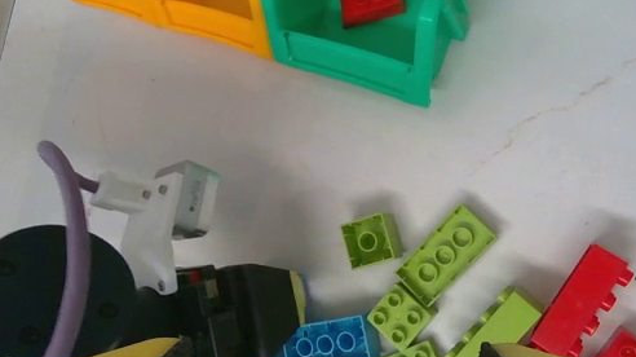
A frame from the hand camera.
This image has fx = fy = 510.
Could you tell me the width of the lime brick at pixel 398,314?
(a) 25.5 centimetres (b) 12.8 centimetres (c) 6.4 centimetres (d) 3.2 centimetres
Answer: d
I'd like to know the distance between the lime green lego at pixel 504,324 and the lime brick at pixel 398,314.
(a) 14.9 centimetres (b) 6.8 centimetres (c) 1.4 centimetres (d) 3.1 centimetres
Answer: b
